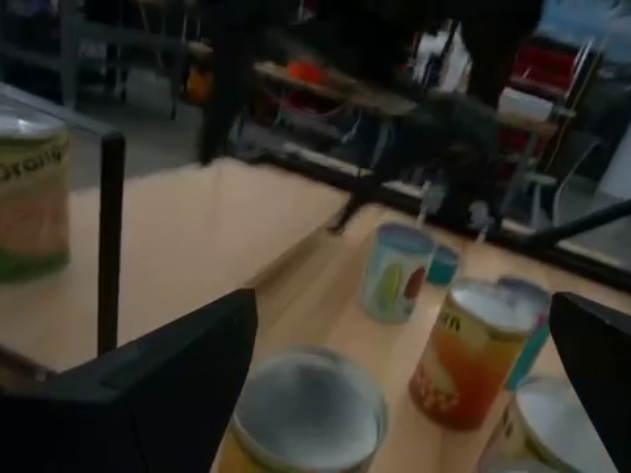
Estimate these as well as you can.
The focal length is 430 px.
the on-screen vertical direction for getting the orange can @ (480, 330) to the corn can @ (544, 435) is down
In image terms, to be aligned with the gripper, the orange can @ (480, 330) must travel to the left.
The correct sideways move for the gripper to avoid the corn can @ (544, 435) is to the left.
